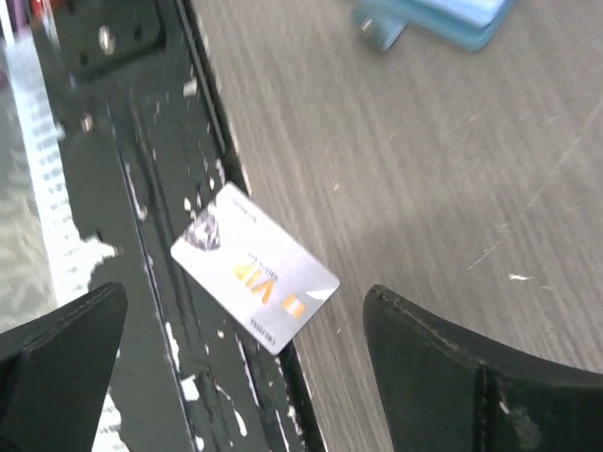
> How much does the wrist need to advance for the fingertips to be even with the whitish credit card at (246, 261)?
6.3 cm
